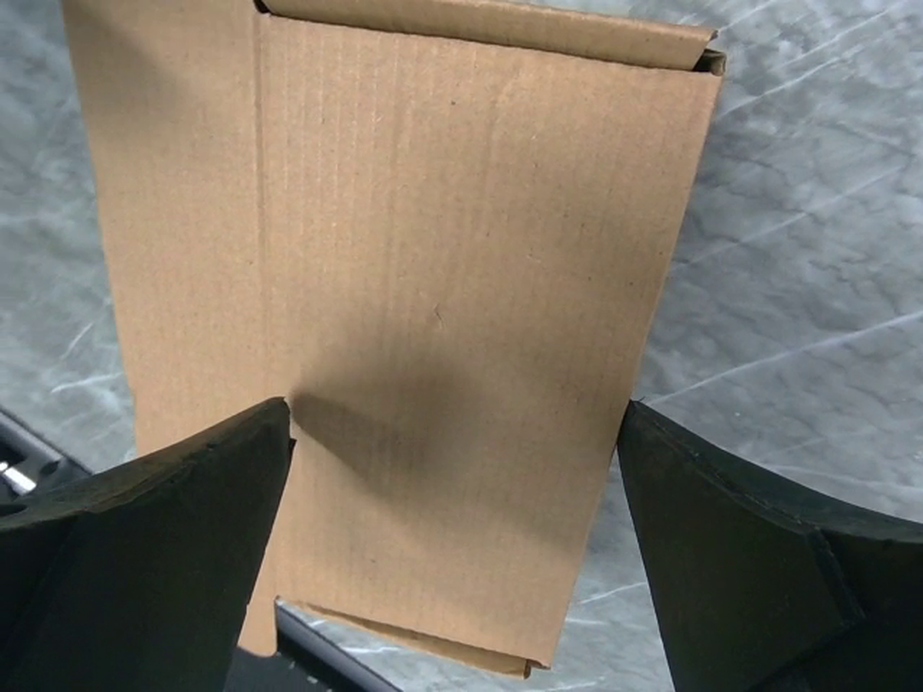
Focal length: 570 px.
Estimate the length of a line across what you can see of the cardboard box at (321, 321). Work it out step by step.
Real span ≈ 13.8 cm
Opposite edges: (115, 304), (642, 349)
Apparent span = √((642 − 115)² + (349 − 304)²) = 529 px
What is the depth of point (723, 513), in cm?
8.7
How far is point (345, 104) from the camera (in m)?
0.12
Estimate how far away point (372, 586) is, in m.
0.17
